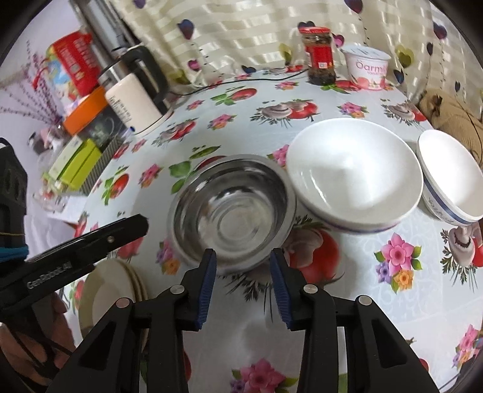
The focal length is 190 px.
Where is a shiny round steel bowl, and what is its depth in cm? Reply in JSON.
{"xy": [232, 209], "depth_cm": 20.2}
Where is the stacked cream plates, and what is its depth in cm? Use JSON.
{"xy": [106, 290], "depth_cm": 18.9}
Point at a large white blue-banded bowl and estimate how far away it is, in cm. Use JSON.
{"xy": [353, 175], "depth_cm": 15.0}
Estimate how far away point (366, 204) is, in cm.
14.8
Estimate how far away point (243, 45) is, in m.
0.36
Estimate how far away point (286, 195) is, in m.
0.16
